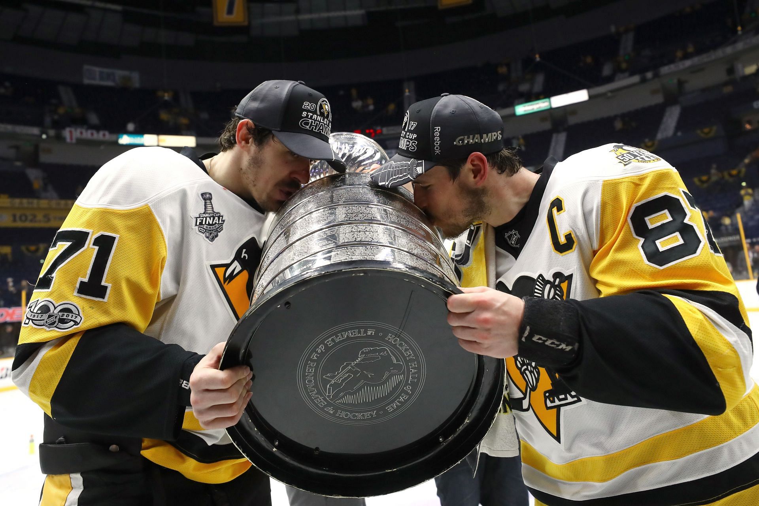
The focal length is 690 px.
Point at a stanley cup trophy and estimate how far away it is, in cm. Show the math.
Position in the image: (358, 342)
Edge pixels: (337, 133), (370, 494)
Apparent size = sqrt((370 - 337)^2 + (494 - 133)^2) = 363 px
True size ≈ 53.6 cm
Distance from the camera = focal length * true size / apparent size = 690 * 53.6 / 363 = 101.9 cm
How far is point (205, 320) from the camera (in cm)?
127.9
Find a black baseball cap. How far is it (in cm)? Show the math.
Position in the image: (440, 136)
Edge pixels: (372, 174), (495, 112)
Apparent size = sqrt((495 - 372)^2 + (174 - 112)^2) = 138 px
True size ≈ 27.0 cm
Distance from the camera = focal length * true size / apparent size = 690 * 27.0 / 138 = 135.0 cm
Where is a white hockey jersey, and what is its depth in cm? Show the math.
Position in the image: (136, 295)
Edge pixels: (120, 434), (165, 150)
Apparent size = sqrt((165 - 120)^2 + (434 - 150)^2) = 288 px
True size ≈ 49.2 cm
Distance from the camera = focal length * true size / apparent size = 690 * 49.2 / 288 = 117.9 cm
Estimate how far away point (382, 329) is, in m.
0.979
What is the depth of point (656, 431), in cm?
124.1
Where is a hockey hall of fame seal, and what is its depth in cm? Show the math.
Position in the image: (361, 373)
Edge pixels: (297, 381), (423, 365)
Apparent size = sqrt((423 - 297)^2 + (381 - 365)^2) = 127 px
True size ≈ 18.4 cm
Distance from the camera = focal length * true size / apparent size = 690 * 18.4 / 127 = 100.0 cm
